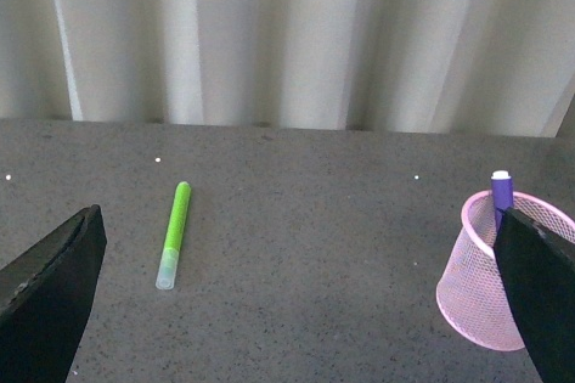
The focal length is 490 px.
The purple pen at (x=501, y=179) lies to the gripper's right.
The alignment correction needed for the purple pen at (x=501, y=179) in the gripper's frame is 19.4 cm right and 16.4 cm down.
